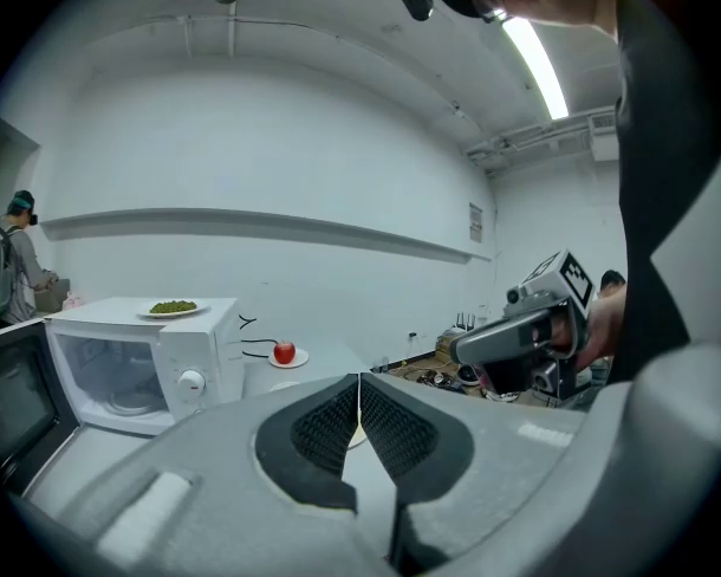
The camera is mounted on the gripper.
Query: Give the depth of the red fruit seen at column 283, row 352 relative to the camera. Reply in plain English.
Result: The camera is 2.0 ft from the red fruit seen at column 283, row 352.
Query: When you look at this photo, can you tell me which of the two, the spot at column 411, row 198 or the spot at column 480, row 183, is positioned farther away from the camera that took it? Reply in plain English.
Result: That would be the spot at column 480, row 183.
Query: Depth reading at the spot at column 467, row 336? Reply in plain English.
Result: That's 0.5 ft.
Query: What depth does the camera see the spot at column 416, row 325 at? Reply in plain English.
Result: Its depth is about 6.8 ft.
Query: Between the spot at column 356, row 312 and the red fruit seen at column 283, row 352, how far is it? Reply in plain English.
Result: 3.6 ft
